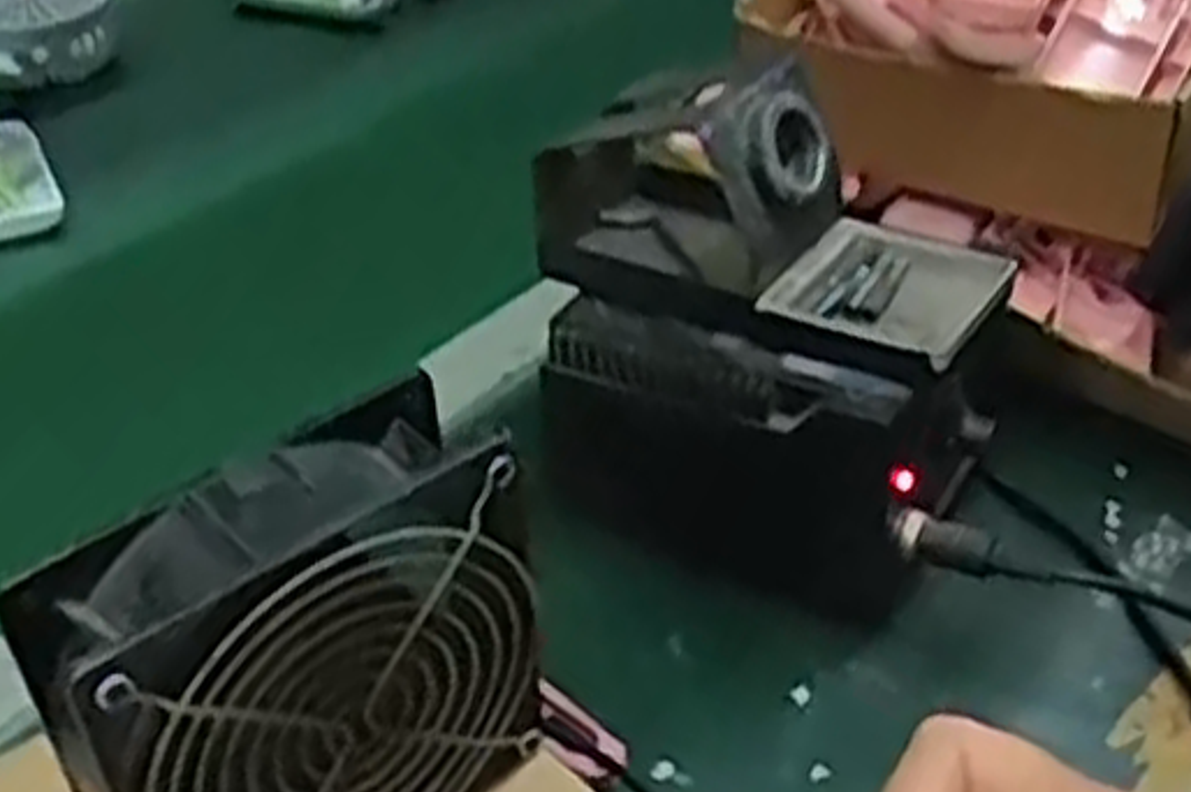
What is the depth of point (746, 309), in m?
0.530
